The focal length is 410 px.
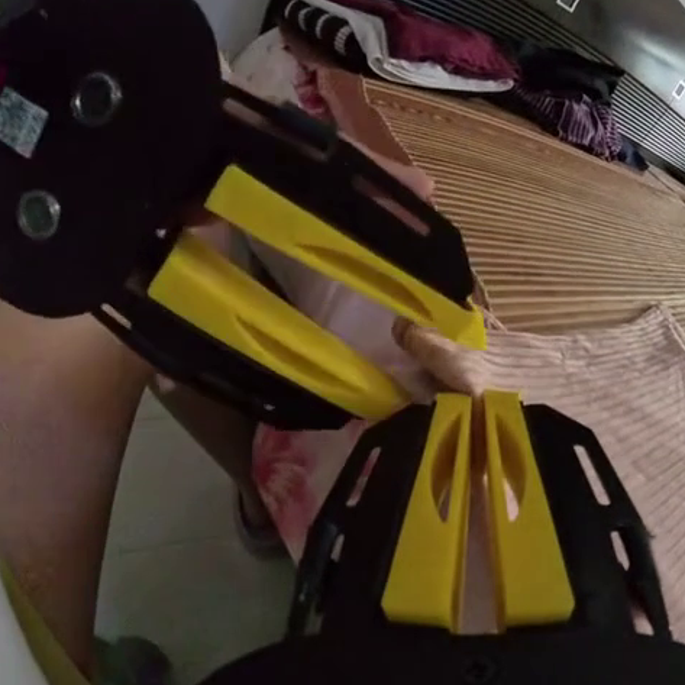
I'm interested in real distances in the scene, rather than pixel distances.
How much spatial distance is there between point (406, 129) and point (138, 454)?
0.777 m

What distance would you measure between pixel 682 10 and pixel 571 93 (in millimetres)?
1104

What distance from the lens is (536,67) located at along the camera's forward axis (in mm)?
875

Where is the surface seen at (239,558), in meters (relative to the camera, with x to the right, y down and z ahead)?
(-0.218, 0.398, 0.726)

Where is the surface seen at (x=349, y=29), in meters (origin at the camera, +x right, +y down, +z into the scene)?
(-0.030, -0.579, 0.651)

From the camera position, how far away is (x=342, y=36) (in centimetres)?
66.0

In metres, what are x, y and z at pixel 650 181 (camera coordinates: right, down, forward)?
(0.856, -0.489, 0.887)

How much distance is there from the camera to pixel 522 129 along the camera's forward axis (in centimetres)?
70.0

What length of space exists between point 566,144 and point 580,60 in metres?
0.384

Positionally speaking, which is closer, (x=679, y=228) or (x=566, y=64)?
(x=679, y=228)

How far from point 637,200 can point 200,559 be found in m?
1.164

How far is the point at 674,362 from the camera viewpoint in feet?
1.091

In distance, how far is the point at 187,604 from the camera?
65.2 centimetres

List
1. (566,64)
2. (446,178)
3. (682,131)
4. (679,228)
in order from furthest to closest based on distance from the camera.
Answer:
1. (682,131)
2. (566,64)
3. (679,228)
4. (446,178)

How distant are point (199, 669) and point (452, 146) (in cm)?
93.5

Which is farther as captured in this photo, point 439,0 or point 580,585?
point 439,0

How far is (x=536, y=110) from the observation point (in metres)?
0.816

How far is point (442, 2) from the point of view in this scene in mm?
951

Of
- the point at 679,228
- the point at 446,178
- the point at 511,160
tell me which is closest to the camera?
the point at 446,178

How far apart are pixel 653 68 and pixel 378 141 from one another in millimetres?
1695

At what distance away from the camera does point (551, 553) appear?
5.8 centimetres

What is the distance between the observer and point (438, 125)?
1.820 ft

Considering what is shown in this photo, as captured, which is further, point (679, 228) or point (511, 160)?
point (679, 228)
